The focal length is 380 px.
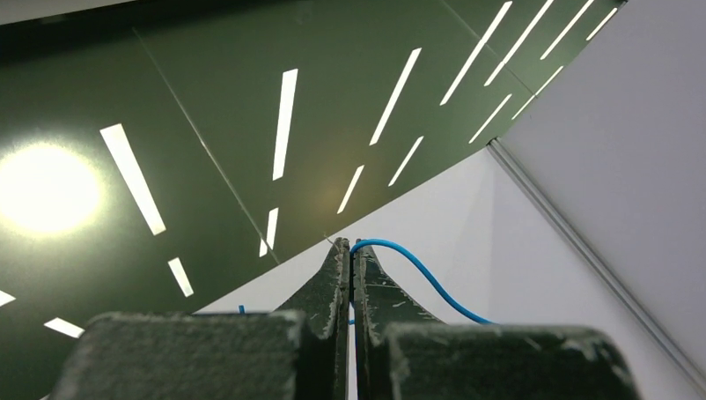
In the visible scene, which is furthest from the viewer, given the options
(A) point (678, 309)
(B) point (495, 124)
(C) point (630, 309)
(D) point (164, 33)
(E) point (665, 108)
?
(B) point (495, 124)

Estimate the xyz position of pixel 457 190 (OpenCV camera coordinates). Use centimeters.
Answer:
(26.7, -2.4, 97.3)

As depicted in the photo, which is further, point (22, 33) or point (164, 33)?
point (164, 33)

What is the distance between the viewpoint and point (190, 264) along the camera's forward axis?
890mm

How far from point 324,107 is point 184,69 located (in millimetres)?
415

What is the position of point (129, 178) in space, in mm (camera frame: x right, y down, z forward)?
(-547, -53, 925)

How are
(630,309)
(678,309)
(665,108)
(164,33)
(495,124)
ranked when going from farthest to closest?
(495,124) → (164,33) → (630,309) → (678,309) → (665,108)

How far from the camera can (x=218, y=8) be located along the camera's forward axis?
47.73 inches

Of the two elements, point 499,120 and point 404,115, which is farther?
point 499,120

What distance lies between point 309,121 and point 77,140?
593 millimetres

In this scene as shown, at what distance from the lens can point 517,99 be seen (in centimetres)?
142.5

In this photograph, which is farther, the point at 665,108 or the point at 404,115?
the point at 404,115

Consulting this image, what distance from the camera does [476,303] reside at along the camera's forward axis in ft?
2.775

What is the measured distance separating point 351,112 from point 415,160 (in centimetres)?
25.0

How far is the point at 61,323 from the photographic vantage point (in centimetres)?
78.9

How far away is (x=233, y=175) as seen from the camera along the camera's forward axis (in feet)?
3.265

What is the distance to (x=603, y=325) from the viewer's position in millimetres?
891

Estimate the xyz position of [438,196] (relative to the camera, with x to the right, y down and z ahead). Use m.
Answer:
(0.214, -0.008, 0.952)

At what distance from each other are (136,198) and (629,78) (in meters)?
1.099

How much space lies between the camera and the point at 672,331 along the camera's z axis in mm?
870

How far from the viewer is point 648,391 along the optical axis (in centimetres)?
84.1

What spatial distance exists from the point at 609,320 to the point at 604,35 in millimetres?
642

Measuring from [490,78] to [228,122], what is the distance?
38.56 inches
